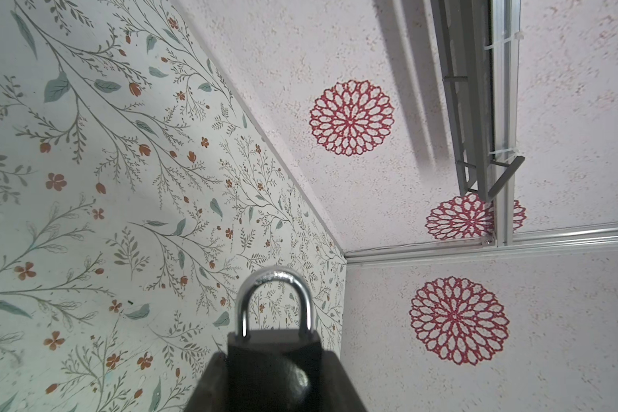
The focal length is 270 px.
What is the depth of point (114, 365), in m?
0.27
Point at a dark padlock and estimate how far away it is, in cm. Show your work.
Pixel: (273, 359)
Endpoints: (228, 349), (322, 349)
Size in the image = 322 - 228 = 94 px
Real size ≈ 3.1 cm
Depth = focal length * real size / size in the image = 270 * 3.1 / 94 = 8.9 cm
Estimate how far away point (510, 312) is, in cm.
62.5
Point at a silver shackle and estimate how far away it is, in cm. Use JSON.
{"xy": [275, 272], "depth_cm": 9.2}
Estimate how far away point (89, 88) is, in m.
0.30
